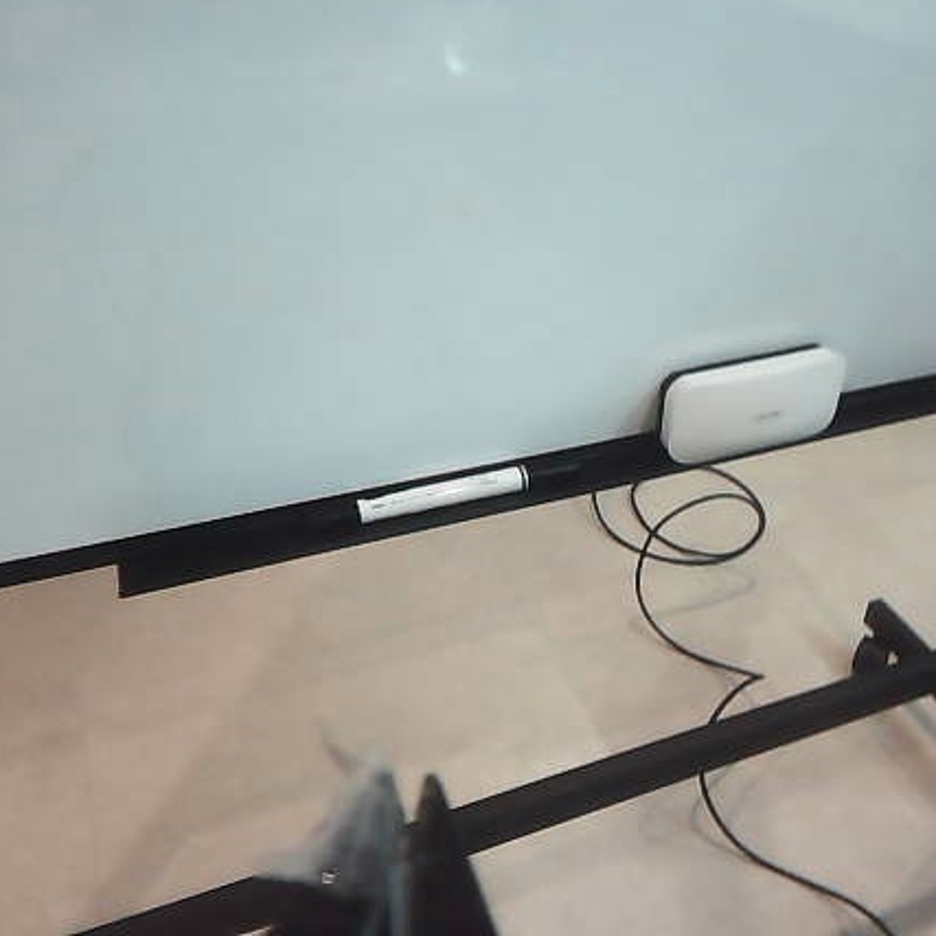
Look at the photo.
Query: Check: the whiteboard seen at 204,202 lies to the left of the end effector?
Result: Yes.
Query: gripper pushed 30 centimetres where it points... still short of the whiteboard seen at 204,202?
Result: Yes.
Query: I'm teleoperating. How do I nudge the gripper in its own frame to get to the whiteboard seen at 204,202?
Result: Left by 13.4 centimetres, down by 6.3 centimetres, forward by 39.6 centimetres.
